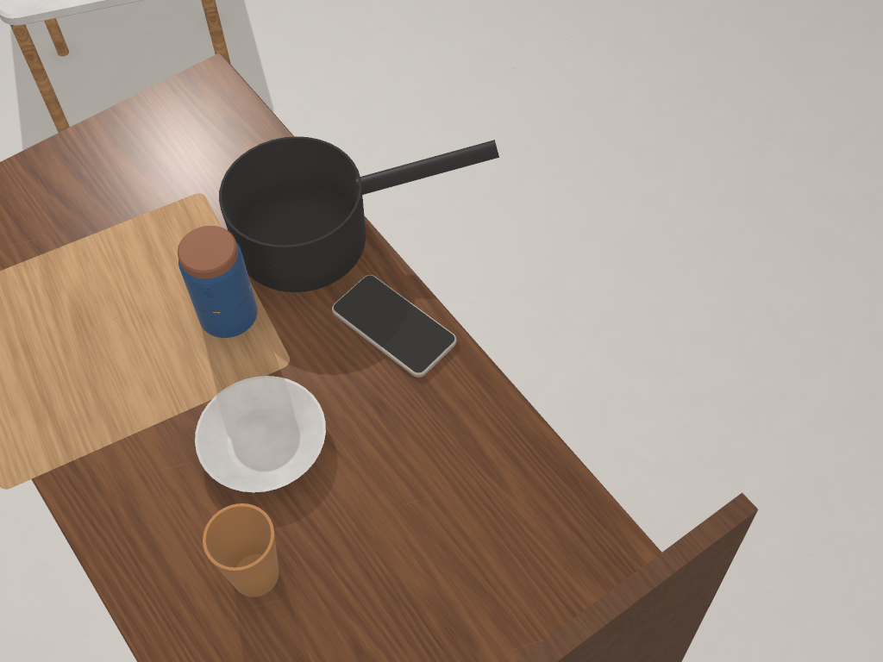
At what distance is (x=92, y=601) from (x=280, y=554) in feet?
3.35

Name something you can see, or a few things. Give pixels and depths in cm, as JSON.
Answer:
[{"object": "jar", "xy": [217, 281], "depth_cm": 126.8}, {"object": "plate", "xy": [259, 434], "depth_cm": 129.2}]

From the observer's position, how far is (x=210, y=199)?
1.48 meters

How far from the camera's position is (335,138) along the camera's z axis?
105.59 inches

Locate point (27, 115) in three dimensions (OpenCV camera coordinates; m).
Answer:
(-0.992, -0.517, 2.748)

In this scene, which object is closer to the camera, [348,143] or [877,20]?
[348,143]

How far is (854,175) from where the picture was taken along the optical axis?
258.1 cm

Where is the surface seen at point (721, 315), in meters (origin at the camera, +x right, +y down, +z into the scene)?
(0.582, -0.031, 2.387)

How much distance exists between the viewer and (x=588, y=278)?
2447 mm

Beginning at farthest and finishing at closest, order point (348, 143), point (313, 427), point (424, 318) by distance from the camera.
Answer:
point (348, 143) → point (424, 318) → point (313, 427)

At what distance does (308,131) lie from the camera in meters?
2.70

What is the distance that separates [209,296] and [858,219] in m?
1.71

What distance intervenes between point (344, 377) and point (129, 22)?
1910mm

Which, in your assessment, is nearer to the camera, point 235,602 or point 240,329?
point 235,602

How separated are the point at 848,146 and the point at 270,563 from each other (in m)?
1.96

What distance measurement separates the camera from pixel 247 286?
1.32 metres

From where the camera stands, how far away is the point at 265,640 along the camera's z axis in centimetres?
116.8

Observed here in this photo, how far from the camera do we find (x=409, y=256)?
2.49m
